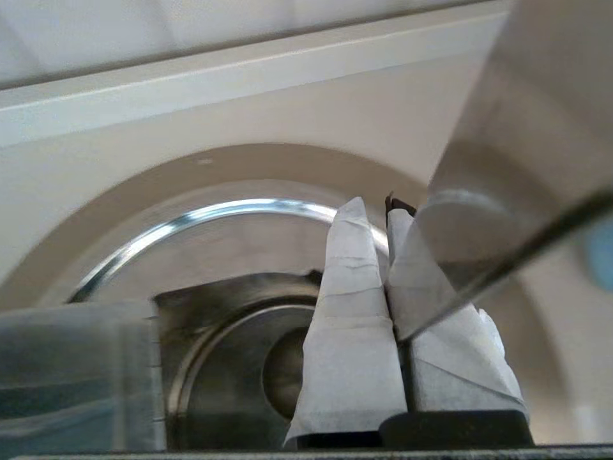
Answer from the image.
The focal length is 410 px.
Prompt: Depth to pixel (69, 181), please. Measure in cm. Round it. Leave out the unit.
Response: 26

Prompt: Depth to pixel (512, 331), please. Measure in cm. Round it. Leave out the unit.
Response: 22

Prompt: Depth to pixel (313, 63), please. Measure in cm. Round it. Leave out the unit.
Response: 27

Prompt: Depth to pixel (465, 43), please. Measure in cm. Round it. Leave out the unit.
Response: 28

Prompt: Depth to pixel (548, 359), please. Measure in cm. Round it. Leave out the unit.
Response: 21

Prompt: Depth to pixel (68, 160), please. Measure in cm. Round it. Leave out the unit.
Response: 26

